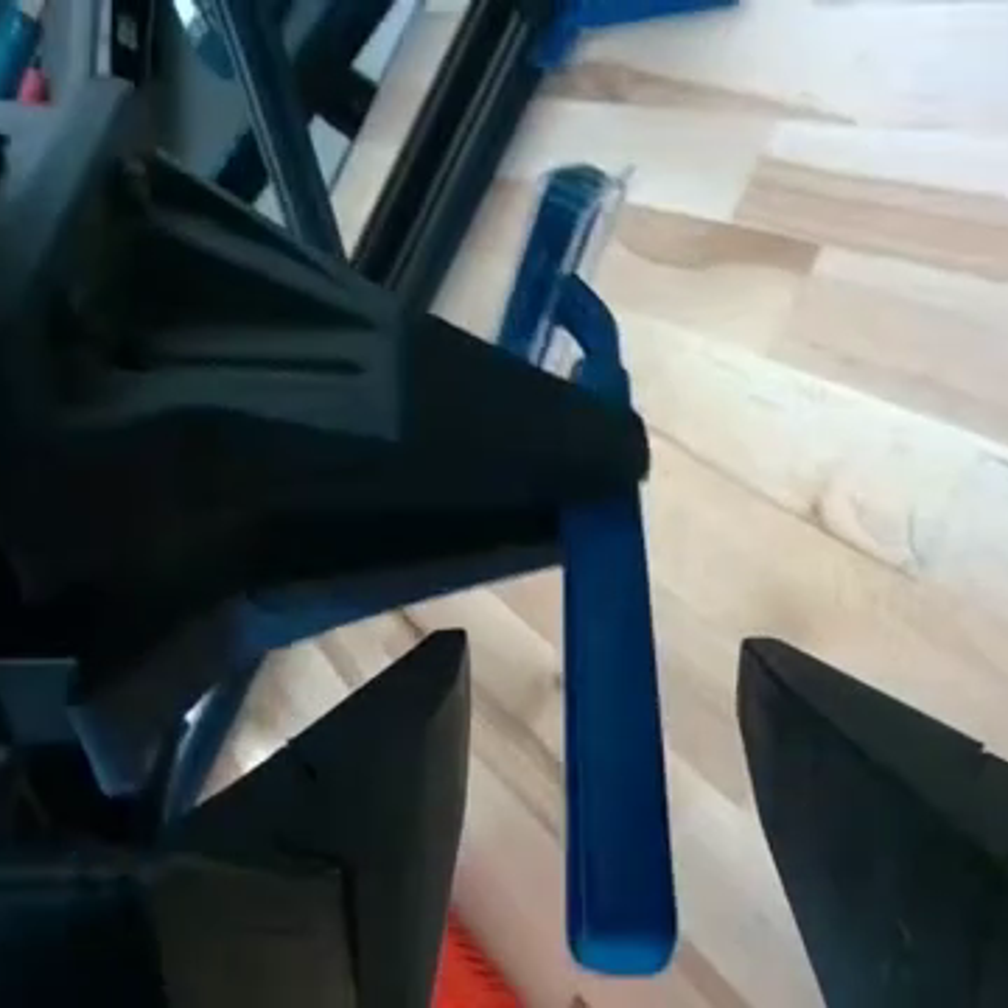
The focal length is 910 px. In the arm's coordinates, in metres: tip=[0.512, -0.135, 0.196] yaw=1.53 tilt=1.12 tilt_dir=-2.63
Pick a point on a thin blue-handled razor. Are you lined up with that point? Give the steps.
Thin blue-handled razor: at (606, 701)
Spot straight below the gripper: (606, 671)
Gap right in the picture ≈ 0.004 m
Gap up in the picture ≈ -0.006 m
Picture right, in the arm's axes = (cos(yaw), sin(yaw)) = (cos(1.53), sin(1.53)) = (0.041, 0.999)
Picture up, in the arm's axes = (-sin(yaw), cos(yaw)) = (-0.999, 0.041)
Move = gap right × picture right + gap up × picture up = 0.004 × (0.041, 0.999) + (-0.006) × (-0.999, 0.041) = (0.006, 0.004) m
Goal = tip + move = (0.512, -0.135) + (0.006, 0.004) = (0.518, -0.131) m
Distance to move = √(0.006² + 0.004²) = 0.007 m
Lined up (within 0.02 m)? 0.007 < 0.02, so yes
